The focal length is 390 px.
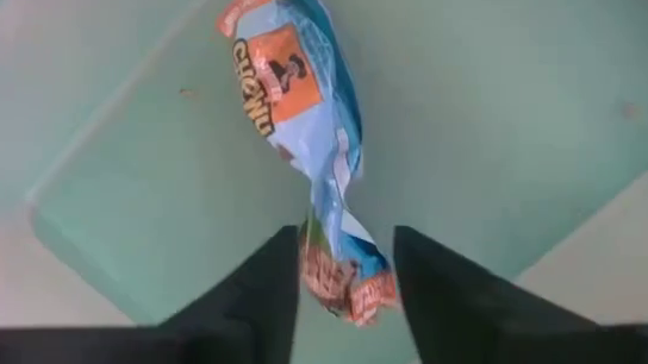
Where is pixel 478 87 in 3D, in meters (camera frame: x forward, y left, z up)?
(0.139, -0.055, 0.034)

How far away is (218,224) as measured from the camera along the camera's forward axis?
0.150 meters

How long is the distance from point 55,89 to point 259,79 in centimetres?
8.6

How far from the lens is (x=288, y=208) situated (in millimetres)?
149

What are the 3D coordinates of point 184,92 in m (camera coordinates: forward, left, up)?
(0.139, 0.052, 0.033)

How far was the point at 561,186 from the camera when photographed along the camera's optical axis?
14.6 centimetres

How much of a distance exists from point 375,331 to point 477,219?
6.2 cm

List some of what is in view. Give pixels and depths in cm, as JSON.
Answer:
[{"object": "orange bar", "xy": [292, 83], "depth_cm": 11.3}]

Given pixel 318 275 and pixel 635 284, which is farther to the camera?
pixel 635 284

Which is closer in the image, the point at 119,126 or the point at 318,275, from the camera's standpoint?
the point at 318,275

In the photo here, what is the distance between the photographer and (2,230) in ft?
0.495

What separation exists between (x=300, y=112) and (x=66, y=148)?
99 mm

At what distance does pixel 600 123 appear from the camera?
0.141 meters

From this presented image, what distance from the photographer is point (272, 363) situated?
0.072m

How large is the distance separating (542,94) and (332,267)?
98 millimetres

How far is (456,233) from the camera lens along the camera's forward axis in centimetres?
15.1

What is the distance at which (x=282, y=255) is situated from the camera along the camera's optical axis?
8.2 centimetres
